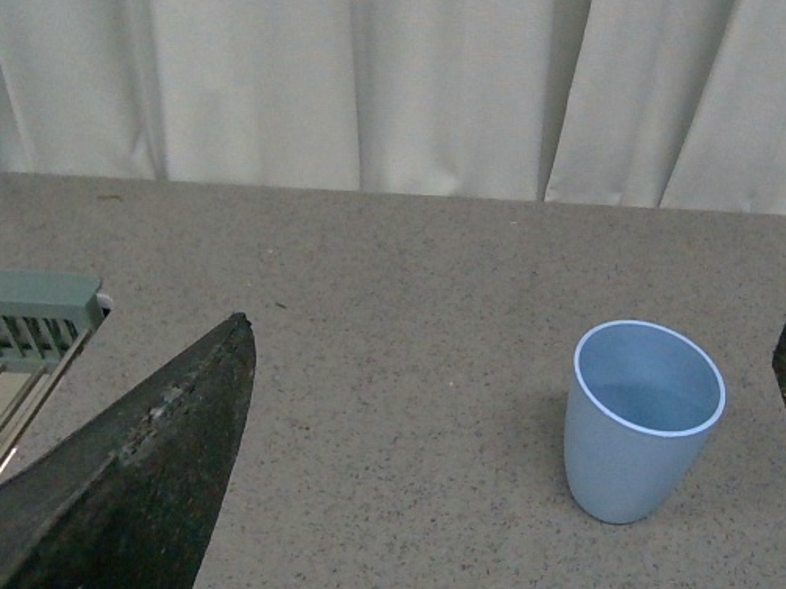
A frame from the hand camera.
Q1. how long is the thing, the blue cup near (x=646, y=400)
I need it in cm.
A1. close to 11 cm

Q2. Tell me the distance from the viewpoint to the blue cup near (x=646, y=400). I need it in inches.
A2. Approximately 15 in.

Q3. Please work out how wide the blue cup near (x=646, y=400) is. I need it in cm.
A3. It measures about 7 cm.

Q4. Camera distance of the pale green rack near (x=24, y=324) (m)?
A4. The pale green rack near (x=24, y=324) sits about 0.47 m away.

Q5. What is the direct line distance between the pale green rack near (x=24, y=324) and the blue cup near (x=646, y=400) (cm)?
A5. Close to 46 cm.

